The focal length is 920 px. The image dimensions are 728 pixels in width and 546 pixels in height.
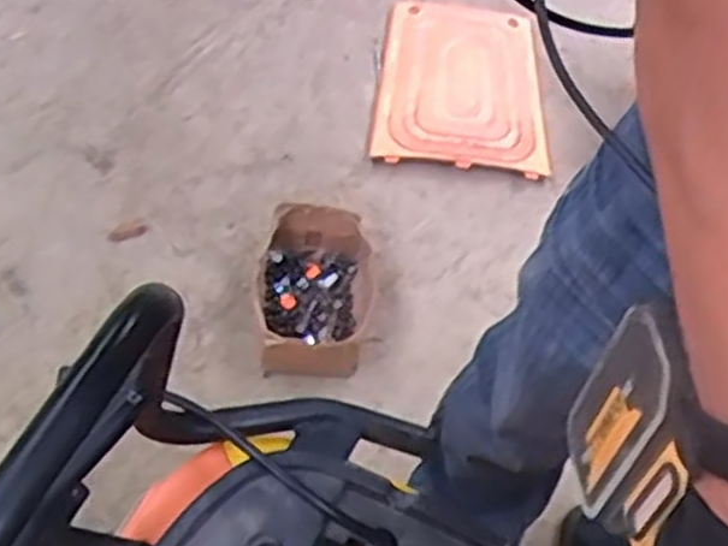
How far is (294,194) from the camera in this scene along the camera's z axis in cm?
141.7

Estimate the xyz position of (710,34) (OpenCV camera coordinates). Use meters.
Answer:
(0.104, -0.072, 0.283)

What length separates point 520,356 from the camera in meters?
0.650

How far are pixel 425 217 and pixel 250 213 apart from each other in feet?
0.877

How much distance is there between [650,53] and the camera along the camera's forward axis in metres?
0.306

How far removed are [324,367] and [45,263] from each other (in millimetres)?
440

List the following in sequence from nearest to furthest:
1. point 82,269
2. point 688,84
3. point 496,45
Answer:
point 688,84 → point 82,269 → point 496,45

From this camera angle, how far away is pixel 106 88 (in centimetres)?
151.5

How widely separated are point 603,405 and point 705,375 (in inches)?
5.78

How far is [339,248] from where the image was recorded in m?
1.330

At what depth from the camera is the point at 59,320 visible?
1255 mm

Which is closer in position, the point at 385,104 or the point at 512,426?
the point at 512,426

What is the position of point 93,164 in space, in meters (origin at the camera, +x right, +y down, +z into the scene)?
(-0.416, -0.167, 1.410)

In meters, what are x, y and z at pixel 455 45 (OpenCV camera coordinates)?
(0.158, -0.396, 1.618)

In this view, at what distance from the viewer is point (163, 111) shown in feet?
4.953

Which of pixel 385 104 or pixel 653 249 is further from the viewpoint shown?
pixel 385 104

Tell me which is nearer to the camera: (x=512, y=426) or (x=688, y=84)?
(x=688, y=84)

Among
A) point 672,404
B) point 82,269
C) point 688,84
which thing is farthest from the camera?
point 82,269

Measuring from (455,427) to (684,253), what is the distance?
53.2 cm

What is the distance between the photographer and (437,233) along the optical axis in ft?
4.627

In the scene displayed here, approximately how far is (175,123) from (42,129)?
206mm

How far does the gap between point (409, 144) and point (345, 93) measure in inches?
7.00

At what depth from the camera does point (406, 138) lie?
1.459 m
